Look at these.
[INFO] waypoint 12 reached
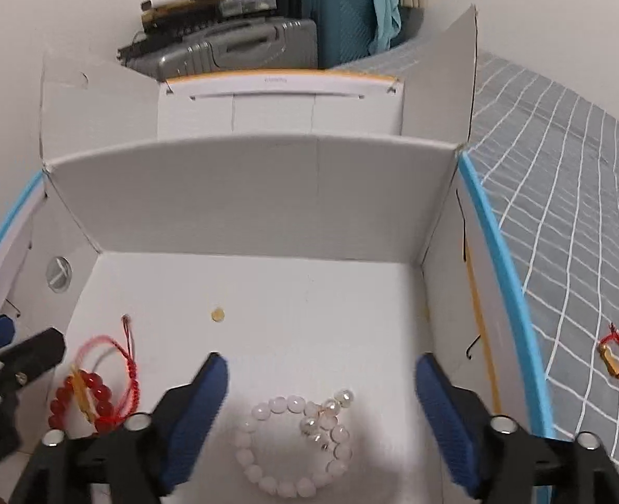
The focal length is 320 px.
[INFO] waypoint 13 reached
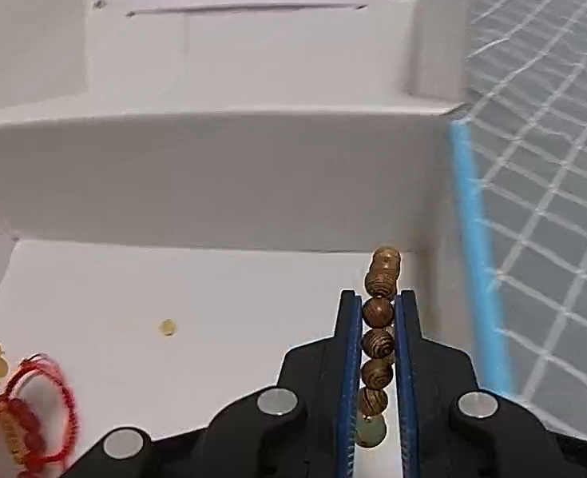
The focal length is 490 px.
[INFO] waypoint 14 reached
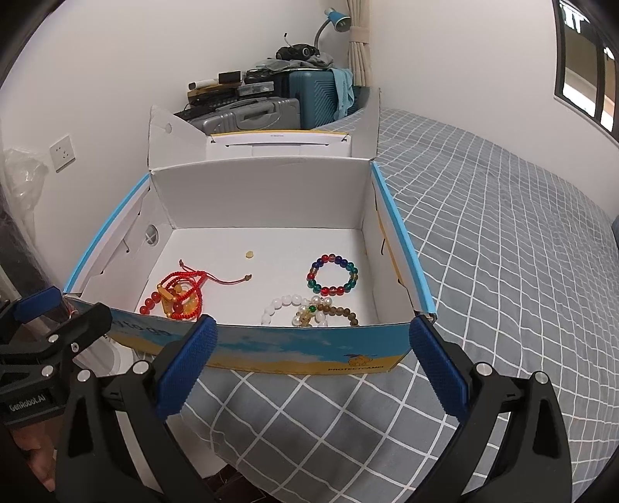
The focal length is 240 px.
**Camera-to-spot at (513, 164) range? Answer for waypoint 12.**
438 mm.

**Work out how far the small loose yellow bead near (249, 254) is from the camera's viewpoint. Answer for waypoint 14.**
329 mm.

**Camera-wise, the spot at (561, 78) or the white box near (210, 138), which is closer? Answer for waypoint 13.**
The white box near (210, 138).

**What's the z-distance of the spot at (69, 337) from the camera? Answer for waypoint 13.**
310 mm.

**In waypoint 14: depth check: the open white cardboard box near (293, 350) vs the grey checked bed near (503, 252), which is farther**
The grey checked bed.

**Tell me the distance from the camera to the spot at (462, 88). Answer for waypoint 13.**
225 mm.

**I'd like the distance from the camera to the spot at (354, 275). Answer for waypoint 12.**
266 mm.

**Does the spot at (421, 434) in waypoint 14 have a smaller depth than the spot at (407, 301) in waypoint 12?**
Yep.

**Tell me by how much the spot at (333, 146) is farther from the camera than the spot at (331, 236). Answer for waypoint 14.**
145 mm.

